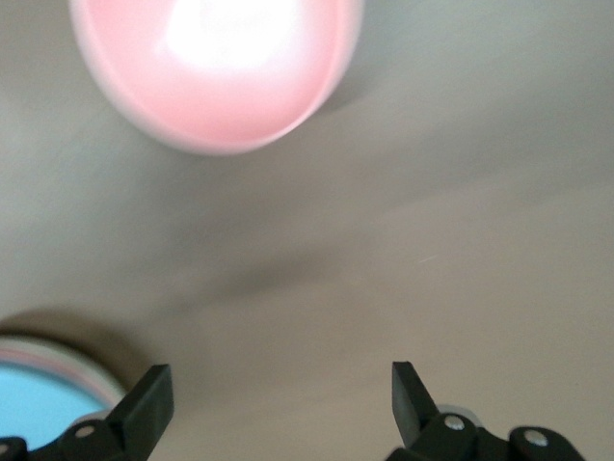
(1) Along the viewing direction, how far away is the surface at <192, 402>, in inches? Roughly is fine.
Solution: about 14 inches
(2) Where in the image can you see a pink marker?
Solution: can't see any pink marker
